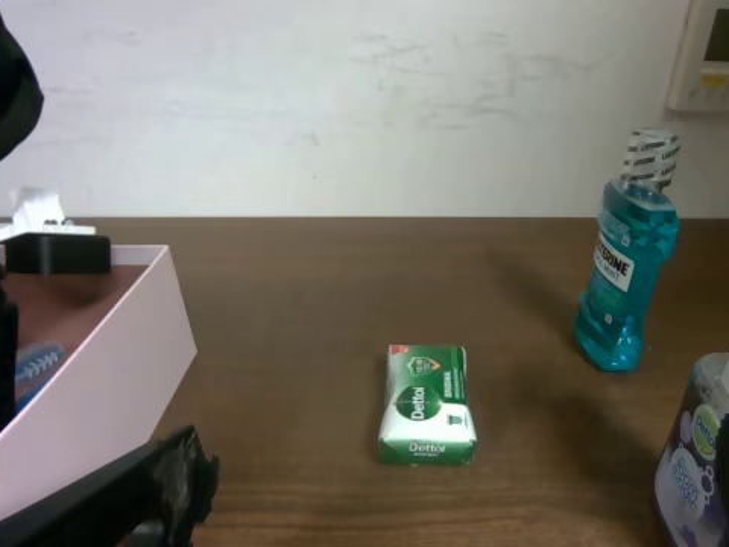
(1) Jaw opening for the green soap packet in millimetres? Tell me briefly.
Solution: Around 49 mm, I'd say.
(2) When you look at this photo, can you tell me which of the two, the teal mouthwash bottle or the green soap packet, is positioned farther away from the camera that took it? Answer in a sentence.
Solution: That's the teal mouthwash bottle.
(3) The green soap packet: how long in millimetres? Tell me briefly.
Solution: Estimated 79 mm.
